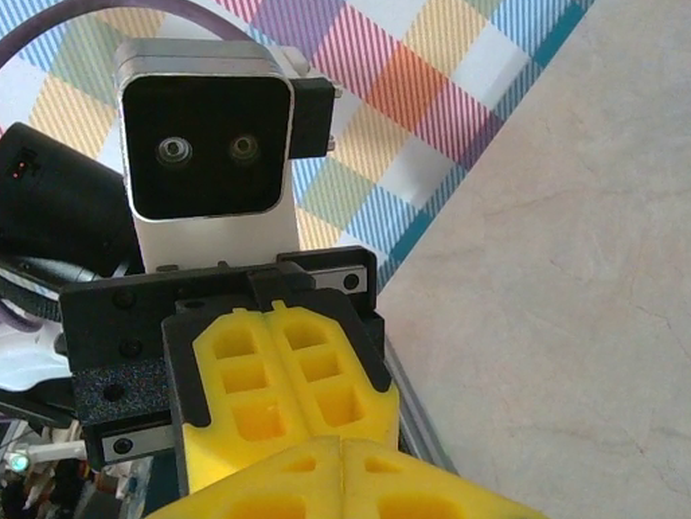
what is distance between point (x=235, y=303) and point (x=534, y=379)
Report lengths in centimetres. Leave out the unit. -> 40.9
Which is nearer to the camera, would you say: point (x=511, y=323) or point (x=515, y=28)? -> point (x=511, y=323)
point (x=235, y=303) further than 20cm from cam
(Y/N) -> N
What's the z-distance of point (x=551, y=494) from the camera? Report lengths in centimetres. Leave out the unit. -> 42.8
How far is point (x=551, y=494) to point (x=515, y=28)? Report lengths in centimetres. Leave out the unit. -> 58.7
